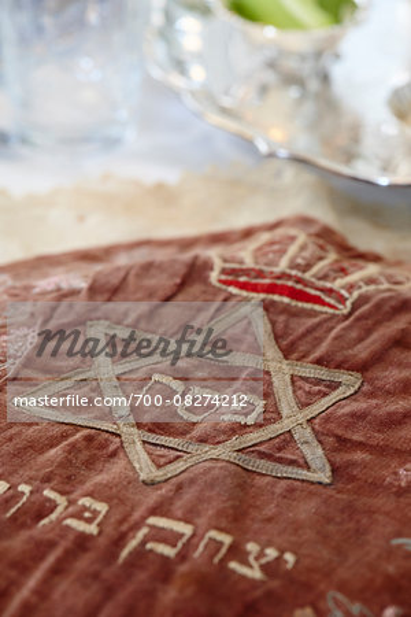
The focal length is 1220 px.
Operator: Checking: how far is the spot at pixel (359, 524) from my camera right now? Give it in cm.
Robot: About 50.8 centimeters.
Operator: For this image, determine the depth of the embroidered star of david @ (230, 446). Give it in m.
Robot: About 0.546 meters.
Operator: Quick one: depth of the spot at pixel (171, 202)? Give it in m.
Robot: About 0.793 meters.
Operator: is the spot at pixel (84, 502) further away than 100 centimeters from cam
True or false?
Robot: False.
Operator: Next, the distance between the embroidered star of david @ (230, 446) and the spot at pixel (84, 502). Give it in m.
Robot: About 0.072 meters.
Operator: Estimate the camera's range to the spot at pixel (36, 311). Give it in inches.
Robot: About 24.4 inches.
